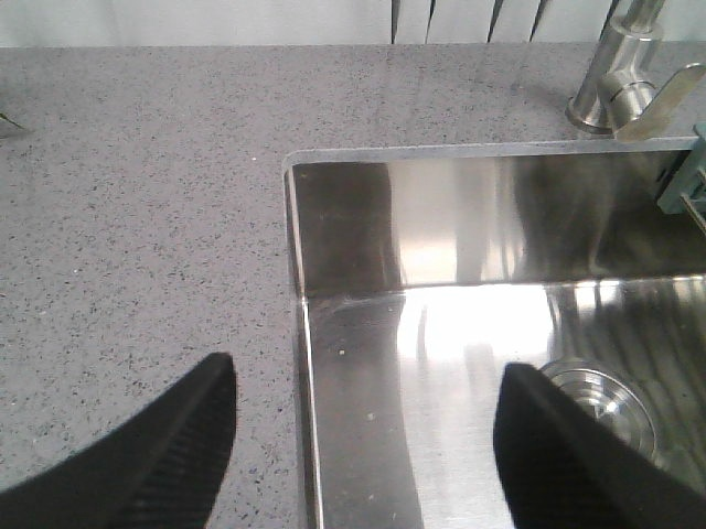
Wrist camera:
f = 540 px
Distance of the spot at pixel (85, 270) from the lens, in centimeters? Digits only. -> 36.3
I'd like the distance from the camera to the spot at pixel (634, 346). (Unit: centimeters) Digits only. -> 57.0
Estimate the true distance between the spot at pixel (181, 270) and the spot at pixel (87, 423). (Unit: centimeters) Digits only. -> 11.0
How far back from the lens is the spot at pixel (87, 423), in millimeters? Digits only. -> 297
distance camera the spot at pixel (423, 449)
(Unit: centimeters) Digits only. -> 49.0
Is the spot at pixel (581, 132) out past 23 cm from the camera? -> Yes.
